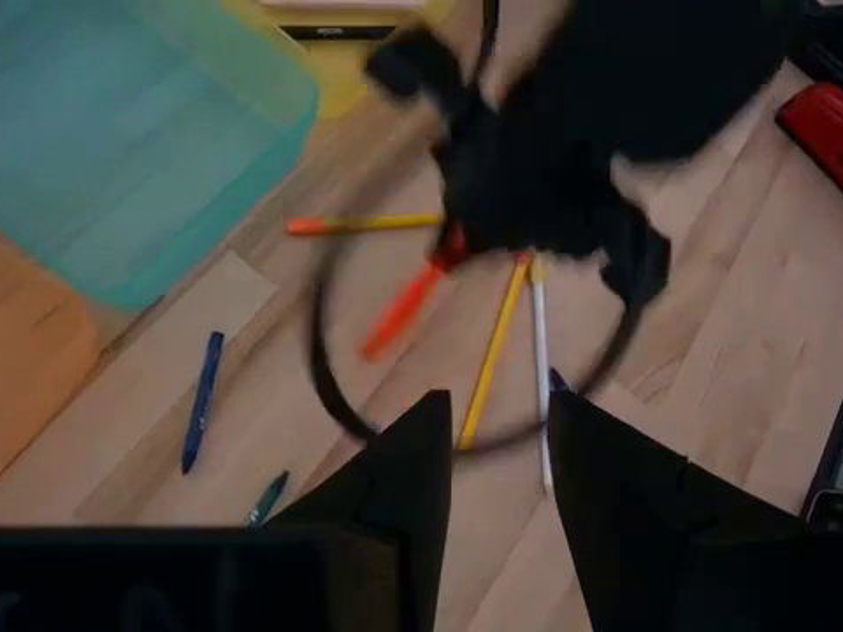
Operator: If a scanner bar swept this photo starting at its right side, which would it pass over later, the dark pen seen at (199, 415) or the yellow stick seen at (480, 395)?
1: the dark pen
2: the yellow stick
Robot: 1
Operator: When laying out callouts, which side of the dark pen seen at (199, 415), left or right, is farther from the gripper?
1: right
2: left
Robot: 2
